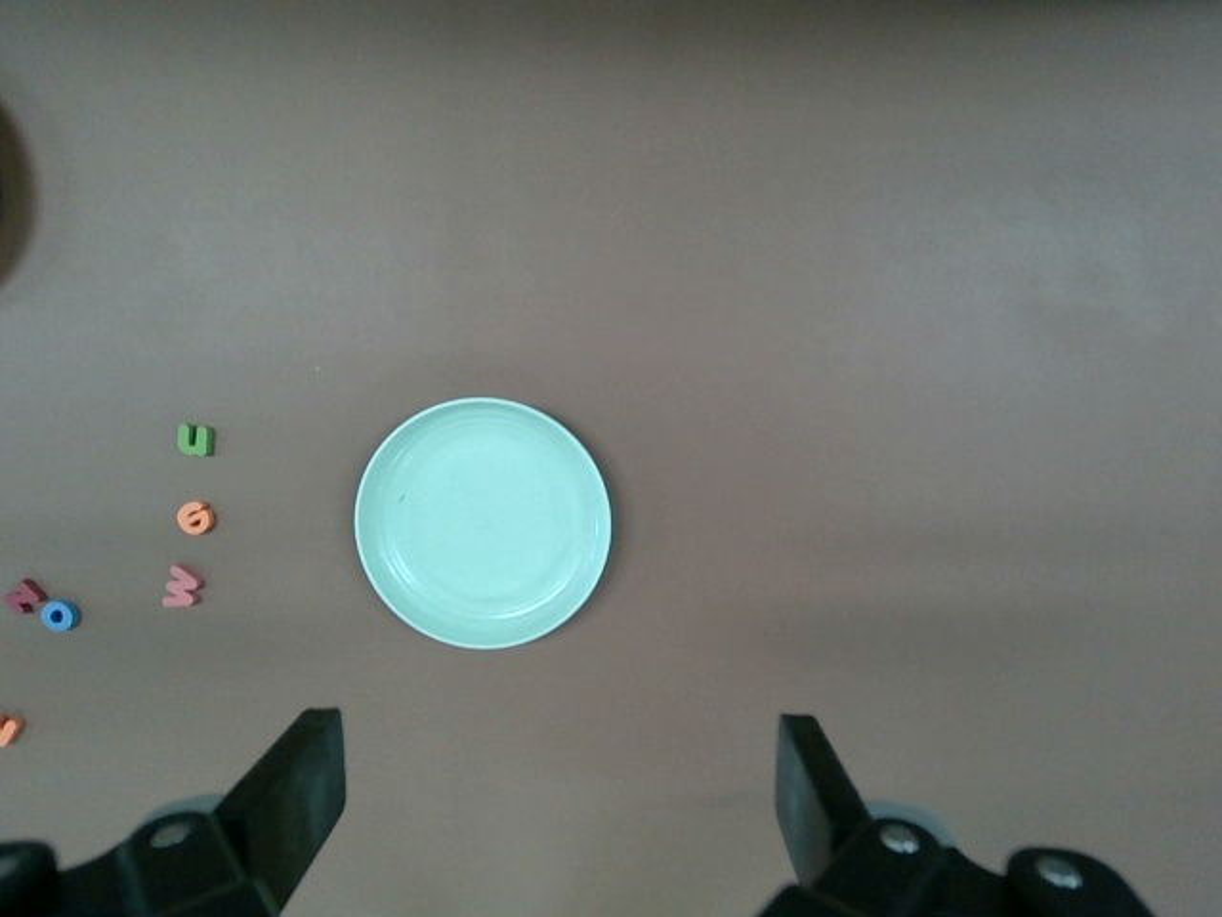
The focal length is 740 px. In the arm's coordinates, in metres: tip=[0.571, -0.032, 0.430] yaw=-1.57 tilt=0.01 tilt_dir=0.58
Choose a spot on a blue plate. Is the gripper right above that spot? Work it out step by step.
Blue plate: pixel (482, 497)
Going straight down, the gripper lands at: (600, 483)
Offset right in the picture: about -0.095 m
Offset up in the picture: about -0.013 m
Picture right, in the arm's axes = (cos(yaw), sin(yaw)) = (cos(-1.57), sin(-1.57)) = (0.001, -1.000)
Picture up, in the arm's axes = (-sin(yaw), cos(yaw)) = (1.000, 0.001)
Move = offset right * picture right + offset up * picture up = -0.095 * (0.001, -1.000) + (-0.013) * (1.000, 0.001) = (-0.013, 0.095) m
Goal = tip + move = (0.571, -0.032) + (-0.013, 0.095) = (0.558, 0.063) m
Distance to move = sqrt((-0.013)^2 + 0.095^2) = 0.096 m
Lined up (within 0.02 m)? 0.096 >= 0.02, so no
